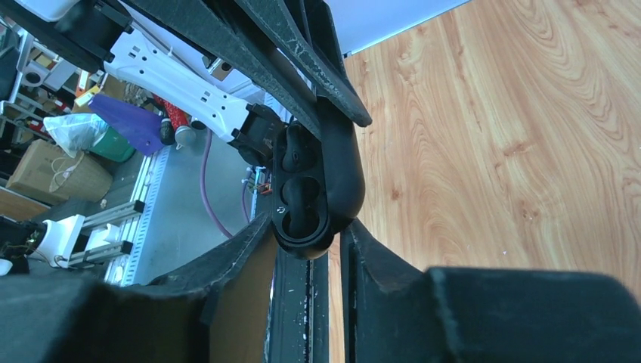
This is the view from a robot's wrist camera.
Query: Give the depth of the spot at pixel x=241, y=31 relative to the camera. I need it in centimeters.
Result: 12.3 cm or so.
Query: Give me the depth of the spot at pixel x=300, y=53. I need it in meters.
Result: Its depth is about 0.120 m.
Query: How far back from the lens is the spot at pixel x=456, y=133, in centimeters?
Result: Close to 48.0 cm.
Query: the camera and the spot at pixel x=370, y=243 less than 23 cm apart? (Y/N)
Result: Y
